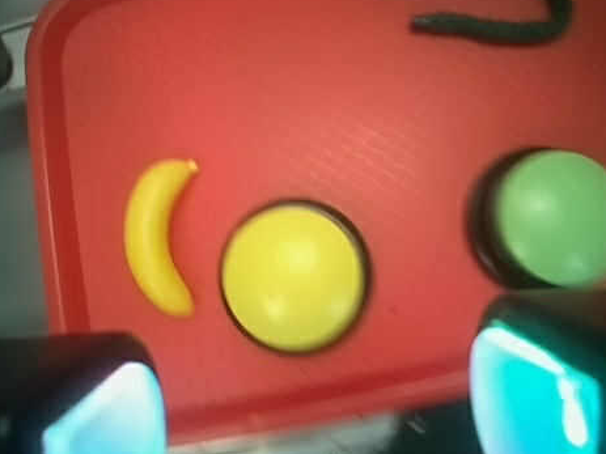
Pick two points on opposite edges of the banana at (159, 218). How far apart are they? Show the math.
Actual size ~ 8.1 cm
Endpoints: (156, 306), (162, 160)
Size in pixels = sqrt((162 - 156)**2 + (306 - 160)**2) = 146 px
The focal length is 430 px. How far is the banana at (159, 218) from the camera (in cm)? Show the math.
Distance from the camera = focal length * actual size / size in pixels = 430 * 8.1 / 146 = 23.9 cm
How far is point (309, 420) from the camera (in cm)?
22.9
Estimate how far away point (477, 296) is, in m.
0.246
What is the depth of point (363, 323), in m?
0.245
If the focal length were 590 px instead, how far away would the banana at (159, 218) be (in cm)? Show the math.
Distance from the camera = focal length * actual size / size in pixels = 590 * 8.1 / 146 = 32.7 cm
